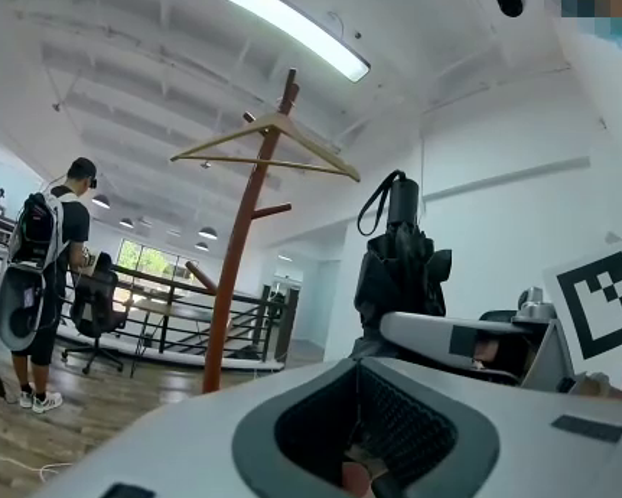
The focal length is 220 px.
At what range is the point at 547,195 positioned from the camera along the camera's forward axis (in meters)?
0.859

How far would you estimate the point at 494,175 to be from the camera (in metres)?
1.182

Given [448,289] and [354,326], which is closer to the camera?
[448,289]

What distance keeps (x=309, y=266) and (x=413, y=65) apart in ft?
11.824

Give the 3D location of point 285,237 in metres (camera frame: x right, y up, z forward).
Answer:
(-0.470, 0.209, 3.965)

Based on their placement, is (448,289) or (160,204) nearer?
(448,289)

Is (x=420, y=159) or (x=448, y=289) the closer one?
(x=448, y=289)

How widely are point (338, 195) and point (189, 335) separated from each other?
115.30 inches

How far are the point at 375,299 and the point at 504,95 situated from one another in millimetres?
2317

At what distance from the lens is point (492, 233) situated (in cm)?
114.0

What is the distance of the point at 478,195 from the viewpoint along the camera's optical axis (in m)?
1.294

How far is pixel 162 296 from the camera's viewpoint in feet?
8.580

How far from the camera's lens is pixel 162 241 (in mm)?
4521

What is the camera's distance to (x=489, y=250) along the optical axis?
113.0 cm

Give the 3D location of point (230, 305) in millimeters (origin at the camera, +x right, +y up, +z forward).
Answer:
(-163, -110, 426)

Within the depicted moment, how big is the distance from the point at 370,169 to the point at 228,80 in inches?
79.15

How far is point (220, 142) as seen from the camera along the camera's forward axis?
0.500 m

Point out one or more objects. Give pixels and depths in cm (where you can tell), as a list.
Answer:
- wooden hanger (264, 142)
- umbrella (400, 257): 17.5 cm
- stand (230, 267): 44.0 cm
